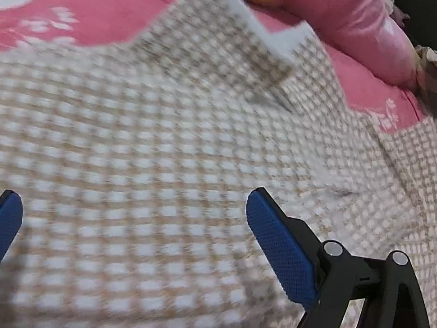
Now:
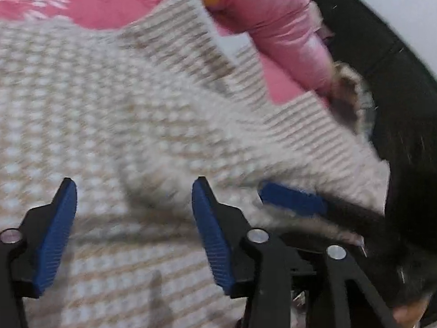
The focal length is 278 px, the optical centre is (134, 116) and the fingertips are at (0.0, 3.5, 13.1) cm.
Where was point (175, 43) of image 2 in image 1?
[203, 47]
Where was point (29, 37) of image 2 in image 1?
out of view
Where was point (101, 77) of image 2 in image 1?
[80, 105]
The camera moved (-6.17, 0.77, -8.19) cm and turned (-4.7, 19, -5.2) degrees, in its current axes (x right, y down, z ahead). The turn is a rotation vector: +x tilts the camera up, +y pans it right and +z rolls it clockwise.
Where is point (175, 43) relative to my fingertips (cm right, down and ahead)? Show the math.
Match in image 1: (203, 47)
Lens distortion: small
Without the rotation = (203, 47) rotated by (4.7, -19, 5.2) degrees = (117, 27)
Shift in x = 117 - 175 = -58 px
Pixels from centre = 117 - 134 = -17 px
Depth = (focal length · move right - pixels from centre · move ahead) / shift = (278 · (-6.17) - (-17) · (-8.19)) / (-58) = (-1715.26 - 139.23) / (-58) = -1854.49 / (-58) = 32.0 cm
Right of the camera ≈ 4.8 cm
Down from the camera ≈ -8.6 cm
Offset = (right, down, depth) - fingertips = (4.8, -8.6, 32.0) - (0.0, 3.5, 13.1) = (4.8, -12.1, 18.9) cm
If I closed now, would that point be between the fingertips? no
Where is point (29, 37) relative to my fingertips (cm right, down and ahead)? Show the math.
Match in image 1: out of view, so can't triangulate
Depth ≈ 21.0 cm
Right of the camera ≈ -8.7 cm
Down from the camera ≈ -6.5 cm
Offset = (right, down, depth) - fingertips = (-8.7, -6.5, 21.0) - (0.0, 3.5, 13.1) = (-8.7, -10.0, 7.9) cm
If I closed now, would that point be between the fingertips? no
